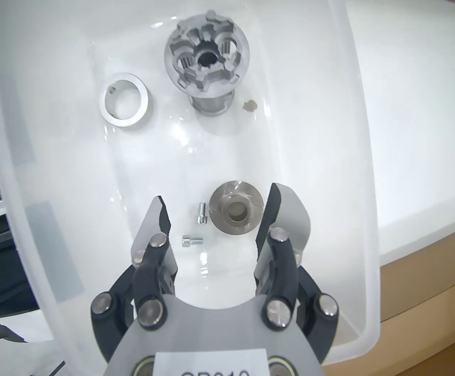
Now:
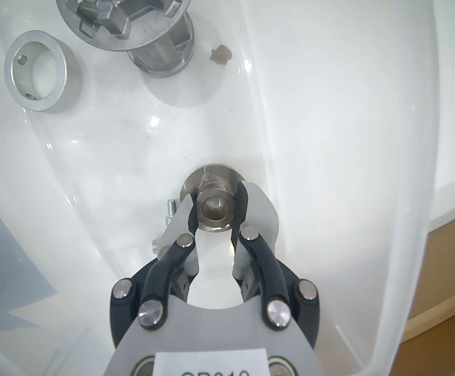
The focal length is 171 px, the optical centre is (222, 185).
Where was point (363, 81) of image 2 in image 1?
[348, 129]
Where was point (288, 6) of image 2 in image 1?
[296, 79]
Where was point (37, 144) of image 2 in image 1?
[106, 151]
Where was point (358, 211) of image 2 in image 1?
[350, 227]
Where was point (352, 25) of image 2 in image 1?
[339, 91]
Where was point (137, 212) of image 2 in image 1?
[173, 212]
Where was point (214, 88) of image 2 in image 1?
[244, 126]
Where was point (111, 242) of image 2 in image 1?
hidden
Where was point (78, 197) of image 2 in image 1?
[128, 195]
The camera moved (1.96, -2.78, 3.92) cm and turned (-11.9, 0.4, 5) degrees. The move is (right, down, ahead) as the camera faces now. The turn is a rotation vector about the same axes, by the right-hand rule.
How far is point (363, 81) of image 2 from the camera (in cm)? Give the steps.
Same point in image 1: (348, 129)
Lens distortion: too large to triangulate
Depth ≈ 11.7 cm
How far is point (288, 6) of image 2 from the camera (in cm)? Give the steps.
Same point in image 1: (296, 79)
Lens distortion: too large to triangulate
Depth ≈ 10.4 cm
